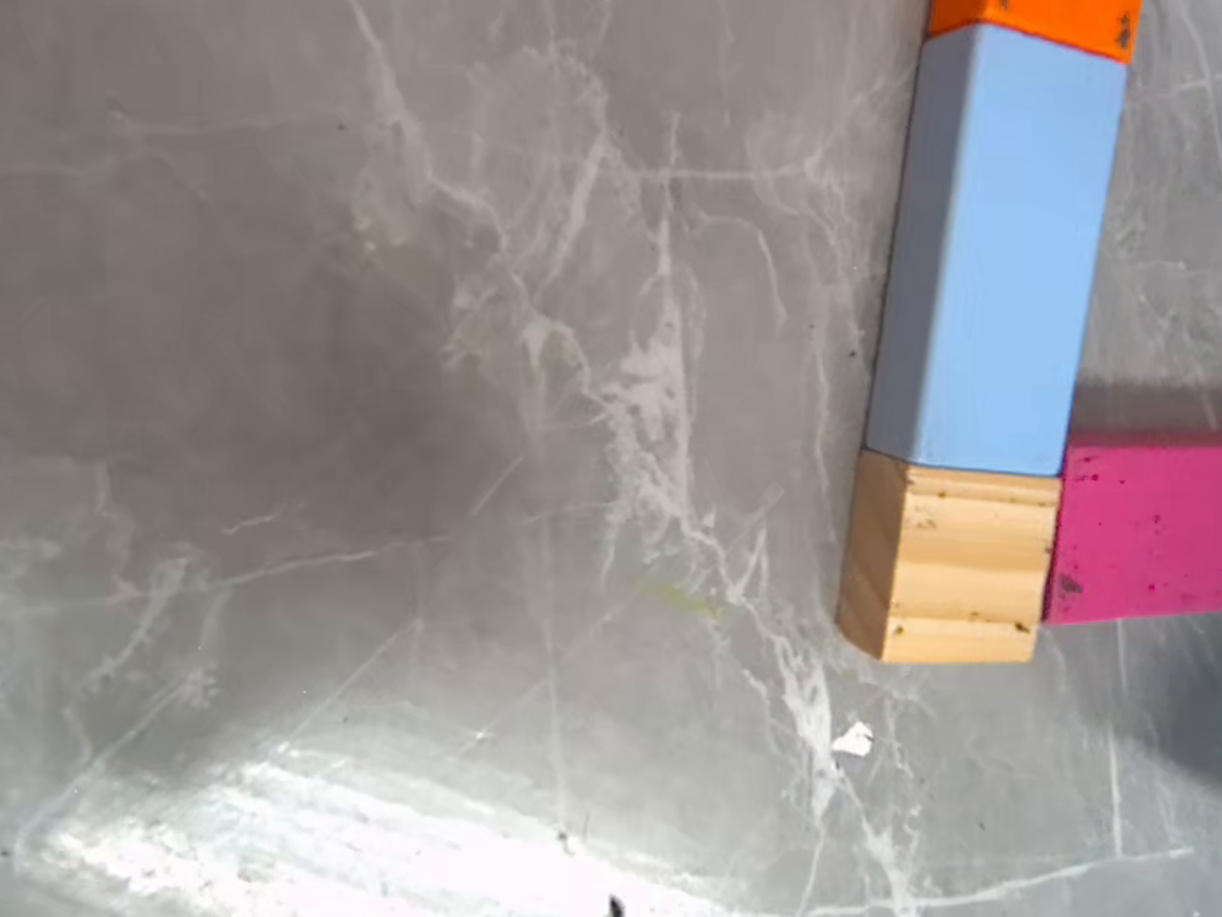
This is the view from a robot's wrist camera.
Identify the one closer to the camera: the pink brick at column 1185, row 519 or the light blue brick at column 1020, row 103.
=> light blue brick
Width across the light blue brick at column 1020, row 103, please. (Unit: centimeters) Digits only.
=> 3.2
